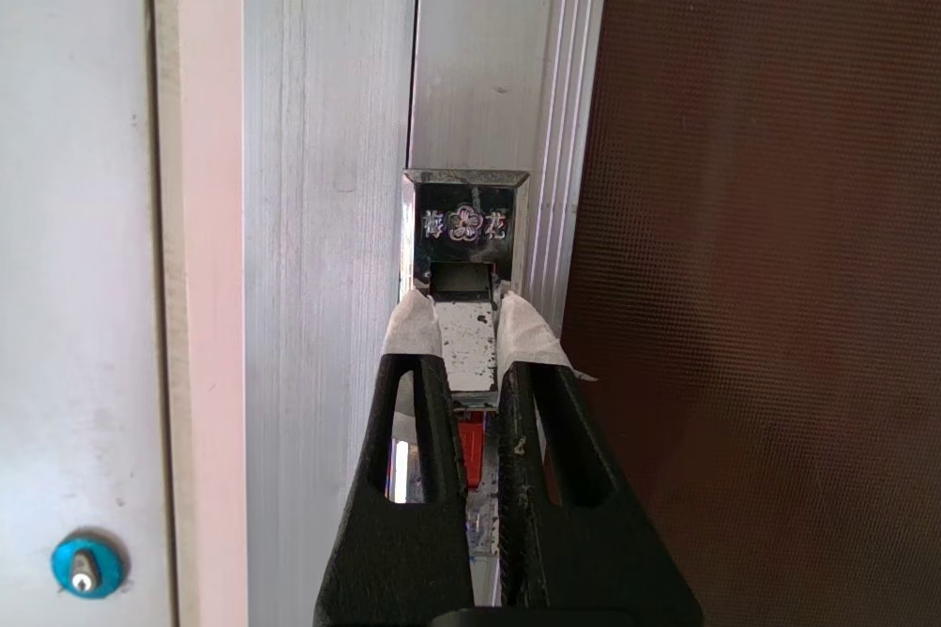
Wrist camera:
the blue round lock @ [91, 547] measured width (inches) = 1.3
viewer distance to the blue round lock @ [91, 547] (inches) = 10.2
